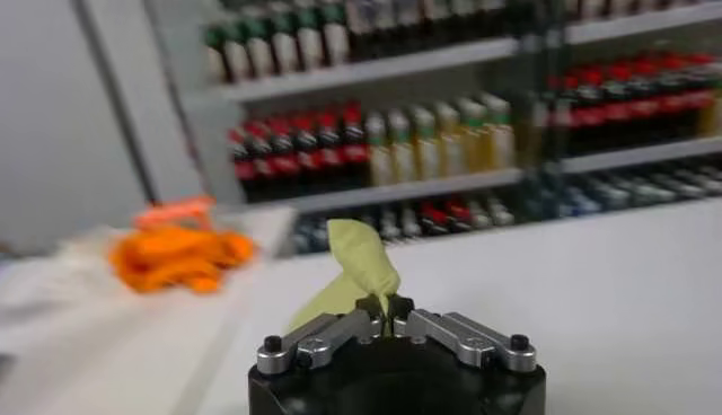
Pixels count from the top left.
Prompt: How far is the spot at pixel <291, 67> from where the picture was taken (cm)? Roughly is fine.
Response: 106

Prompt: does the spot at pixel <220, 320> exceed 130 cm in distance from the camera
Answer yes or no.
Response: no

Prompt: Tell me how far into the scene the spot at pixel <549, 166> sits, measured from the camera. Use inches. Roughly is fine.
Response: 40

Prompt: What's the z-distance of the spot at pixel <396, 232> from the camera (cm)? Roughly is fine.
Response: 121

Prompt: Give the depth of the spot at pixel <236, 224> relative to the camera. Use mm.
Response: 881

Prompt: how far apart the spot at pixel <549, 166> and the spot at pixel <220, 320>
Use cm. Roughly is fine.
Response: 92

